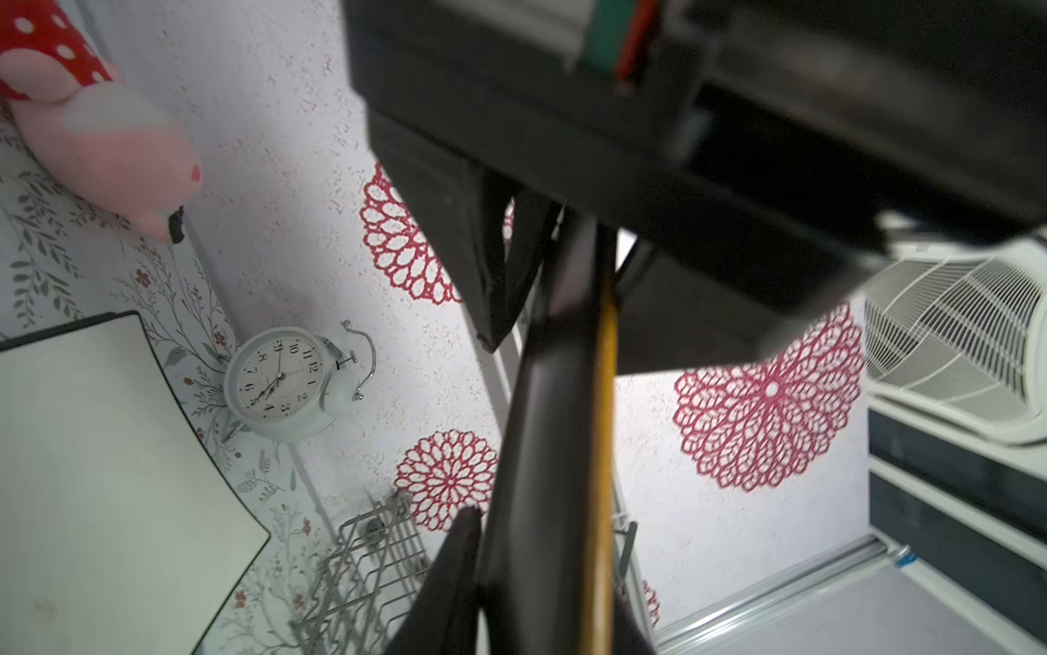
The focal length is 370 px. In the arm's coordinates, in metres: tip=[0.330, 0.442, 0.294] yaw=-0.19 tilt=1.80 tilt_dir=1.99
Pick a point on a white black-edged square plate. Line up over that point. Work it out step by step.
White black-edged square plate: pixel (112, 453)
Spot straight below the gripper: below the image
Gap right in the image ≈ -0.093 m
Gap up in the image ≈ 0.139 m
Image right, in the arm's axes = (cos(yaw), sin(yaw)) = (cos(-0.19), sin(-0.19)) = (0.982, -0.189)
Image up, in the arm's axes = (-sin(yaw), cos(yaw)) = (0.189, 0.982)
Move = gap right · image right + gap up · image up = -0.093 · (0.982, -0.189) + 0.139 · (0.189, 0.982) = (-0.065, 0.154) m
Goal = tip + move = (0.330, 0.442) + (-0.065, 0.154) = (0.265, 0.596) m
Distance to move = √((-0.065)² + 0.154²) = 0.167 m
Lined up to begin with (within 0.02 m)? 0.167 ≥ 0.02, so no
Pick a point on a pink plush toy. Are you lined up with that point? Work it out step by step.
Pink plush toy: pixel (101, 130)
Spot straight below the gripper: below the image
Gap right in the image ≈ -0.298 m
Gap up in the image ≈ 0.132 m
Image right, in the arm's axes = (cos(yaw), sin(yaw)) = (cos(-0.19), sin(-0.19)) = (0.982, -0.189)
Image up, in the arm's axes = (-sin(yaw), cos(yaw)) = (0.189, 0.982)
Move = gap right · image right + gap up · image up = -0.298 · (0.982, -0.189) + 0.132 · (0.189, 0.982) = (-0.268, 0.186) m
Goal = tip + move = (0.330, 0.442) + (-0.268, 0.186) = (0.062, 0.628) m
Distance to move = √((-0.268)² + 0.186²) = 0.326 m
Lined up (within 0.02 m)? 0.326 ≥ 0.02, so no
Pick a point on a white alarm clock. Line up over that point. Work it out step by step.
White alarm clock: pixel (277, 385)
Spot straight below the gripper: below the image
Gap right in the image ≈ -0.130 m
Gap up in the image ≈ 0.292 m
Image right, in the arm's axes = (cos(yaw), sin(yaw)) = (cos(-0.19), sin(-0.19)) = (0.982, -0.189)
Image up, in the arm's axes = (-sin(yaw), cos(yaw)) = (0.189, 0.982)
Move = gap right · image right + gap up · image up = -0.130 · (0.982, -0.189) + 0.292 · (0.189, 0.982) = (-0.072, 0.311) m
Goal = tip + move = (0.330, 0.442) + (-0.072, 0.311) = (0.258, 0.753) m
Distance to move = √((-0.072)² + 0.311²) = 0.319 m
Lined up to begin with (within 0.02 m)? 0.319 ≥ 0.02, so no
